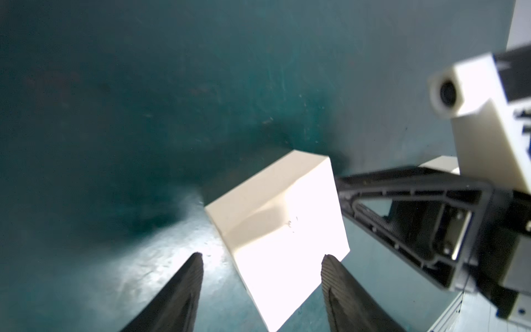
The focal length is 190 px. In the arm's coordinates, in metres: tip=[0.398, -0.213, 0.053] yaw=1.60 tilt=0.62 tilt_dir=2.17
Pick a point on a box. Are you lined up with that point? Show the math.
Box: pixel (281, 218)
Going straight down, the gripper lands at: (259, 262)
Error right in the picture ≈ 0.016 m
Error up in the picture ≈ 0.018 m
Picture right, in the arm's axes = (cos(yaw), sin(yaw)) = (cos(1.60), sin(1.60)) = (-0.029, 1.000)
Picture up, in the arm's axes = (-sin(yaw), cos(yaw)) = (-1.000, -0.029)
Move = error right · picture right + error up · picture up = 0.016 · (-0.029, 1.000) + 0.018 · (-1.000, -0.029) = (-0.018, 0.015) m
New position = tip + move = (0.398, -0.213) + (-0.018, 0.015) = (0.380, -0.198) m
Length of the move = √((-0.018)² + 0.015²) = 0.023 m
Lined up (within 0.02 m)? 0.023 ≥ 0.02, so no
